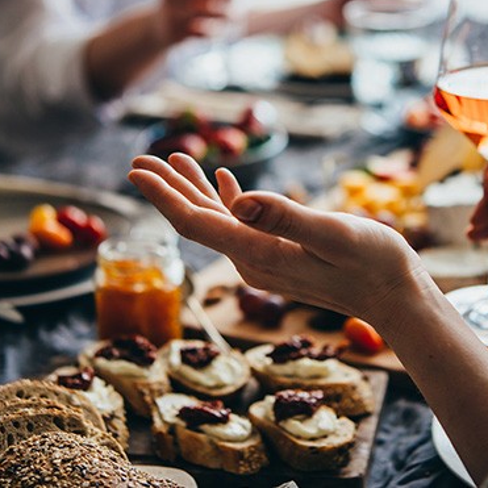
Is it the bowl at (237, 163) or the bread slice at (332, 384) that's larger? the bowl
